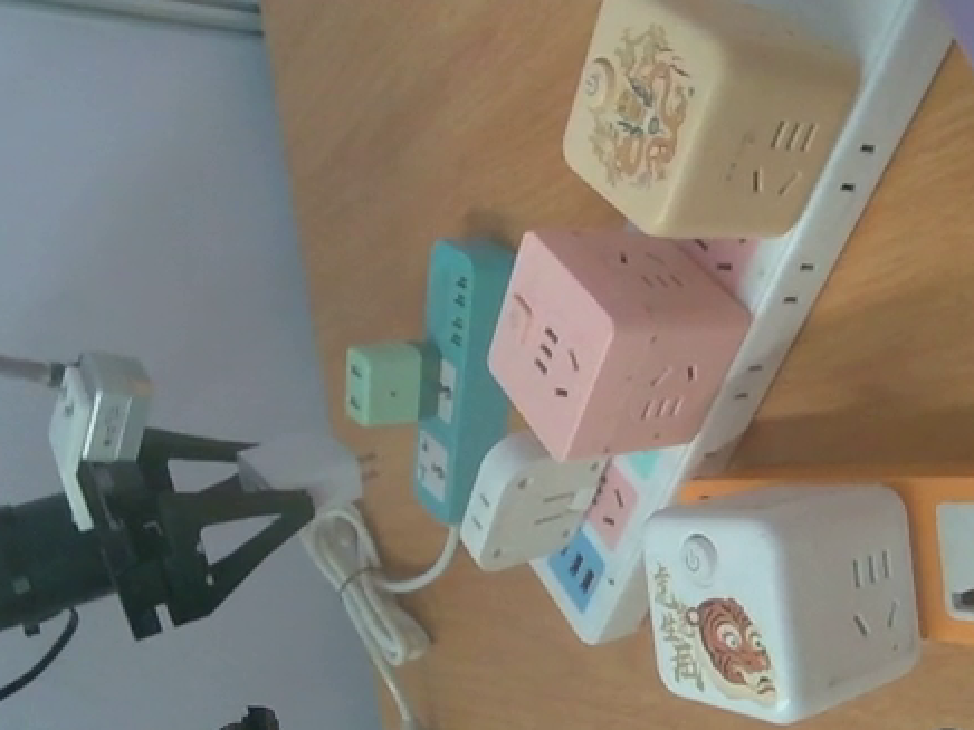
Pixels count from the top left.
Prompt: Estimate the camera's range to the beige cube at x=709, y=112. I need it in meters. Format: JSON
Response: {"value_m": 0.223}

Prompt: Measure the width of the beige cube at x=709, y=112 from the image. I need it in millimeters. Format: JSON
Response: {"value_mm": 76}

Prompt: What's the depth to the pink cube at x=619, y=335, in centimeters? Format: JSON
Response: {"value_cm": 26.5}

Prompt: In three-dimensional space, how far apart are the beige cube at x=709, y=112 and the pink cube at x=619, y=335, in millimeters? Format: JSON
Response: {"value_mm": 69}

